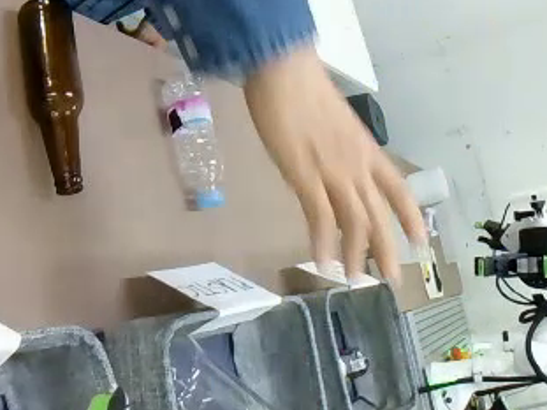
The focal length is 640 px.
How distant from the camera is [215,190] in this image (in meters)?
0.779

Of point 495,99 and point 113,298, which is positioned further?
point 495,99

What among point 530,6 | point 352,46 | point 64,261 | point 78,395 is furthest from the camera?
point 530,6

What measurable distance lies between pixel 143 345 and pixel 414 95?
3218mm

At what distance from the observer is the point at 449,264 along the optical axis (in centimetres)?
254.3

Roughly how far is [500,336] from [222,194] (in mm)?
2194

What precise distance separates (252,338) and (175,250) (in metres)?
0.149

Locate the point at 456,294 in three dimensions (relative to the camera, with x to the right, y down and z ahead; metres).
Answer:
(0.758, 0.363, 2.547)

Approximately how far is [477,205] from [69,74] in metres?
2.995

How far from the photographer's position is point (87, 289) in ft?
1.904

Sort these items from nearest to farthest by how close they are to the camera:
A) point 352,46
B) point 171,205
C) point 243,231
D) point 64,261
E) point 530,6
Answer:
1. point 64,261
2. point 171,205
3. point 243,231
4. point 352,46
5. point 530,6

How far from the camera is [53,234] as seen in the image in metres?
0.563

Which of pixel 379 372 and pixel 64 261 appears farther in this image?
pixel 379 372

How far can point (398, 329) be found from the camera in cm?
103.3

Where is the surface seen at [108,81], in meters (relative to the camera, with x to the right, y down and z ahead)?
(-0.186, -0.142, 0.701)

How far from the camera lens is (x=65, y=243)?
1.883 feet

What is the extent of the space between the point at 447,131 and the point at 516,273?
265.7 centimetres

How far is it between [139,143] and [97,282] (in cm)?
19.2

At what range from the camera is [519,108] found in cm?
325.2

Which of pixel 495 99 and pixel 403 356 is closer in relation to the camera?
pixel 403 356

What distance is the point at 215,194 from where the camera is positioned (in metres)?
0.774

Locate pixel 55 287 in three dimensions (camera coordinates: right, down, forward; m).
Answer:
(-0.195, 0.072, 0.545)

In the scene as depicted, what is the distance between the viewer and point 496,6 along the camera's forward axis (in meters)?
3.143
